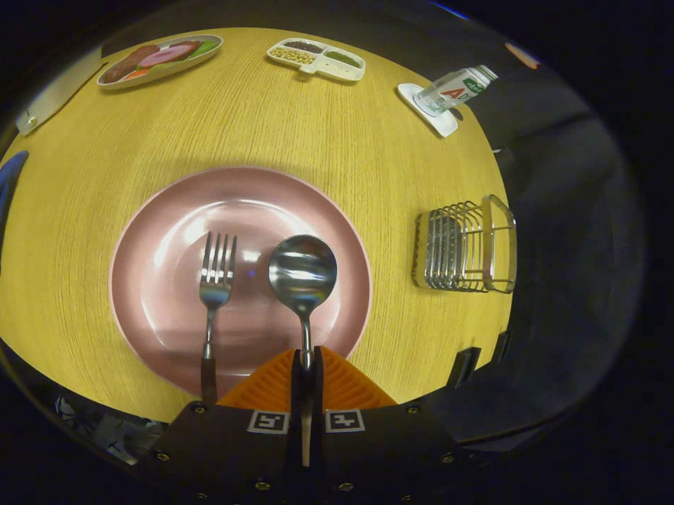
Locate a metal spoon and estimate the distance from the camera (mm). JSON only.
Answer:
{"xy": [303, 271], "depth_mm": 133}

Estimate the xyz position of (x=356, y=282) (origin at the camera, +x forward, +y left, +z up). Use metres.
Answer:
(0.188, -0.016, -0.028)

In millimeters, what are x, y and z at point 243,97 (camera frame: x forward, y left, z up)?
(190, 99, 209)

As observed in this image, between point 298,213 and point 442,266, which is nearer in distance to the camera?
point 298,213

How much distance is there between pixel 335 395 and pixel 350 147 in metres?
0.263

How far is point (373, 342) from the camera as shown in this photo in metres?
0.221

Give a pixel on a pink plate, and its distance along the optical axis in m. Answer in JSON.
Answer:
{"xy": [165, 210], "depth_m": 0.136}

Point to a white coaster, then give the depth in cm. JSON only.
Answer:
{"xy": [444, 123], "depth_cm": 35.4}

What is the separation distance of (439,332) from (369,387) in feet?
0.733

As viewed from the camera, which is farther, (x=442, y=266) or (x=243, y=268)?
(x=442, y=266)

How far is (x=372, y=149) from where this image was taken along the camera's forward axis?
25.4 centimetres

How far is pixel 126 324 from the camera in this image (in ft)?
0.363

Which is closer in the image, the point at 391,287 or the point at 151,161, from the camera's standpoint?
the point at 151,161

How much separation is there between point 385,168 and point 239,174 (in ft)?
0.575

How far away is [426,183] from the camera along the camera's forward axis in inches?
11.36

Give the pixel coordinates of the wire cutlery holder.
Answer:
[465, 245]

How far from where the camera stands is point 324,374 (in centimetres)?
10.1

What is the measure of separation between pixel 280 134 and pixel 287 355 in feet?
0.754

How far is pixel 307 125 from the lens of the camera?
21.9 cm

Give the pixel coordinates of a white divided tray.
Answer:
(316, 58)

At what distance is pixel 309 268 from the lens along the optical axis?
0.134m

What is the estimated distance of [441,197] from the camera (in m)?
0.299

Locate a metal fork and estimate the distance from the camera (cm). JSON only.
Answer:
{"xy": [215, 281], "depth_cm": 15.3}
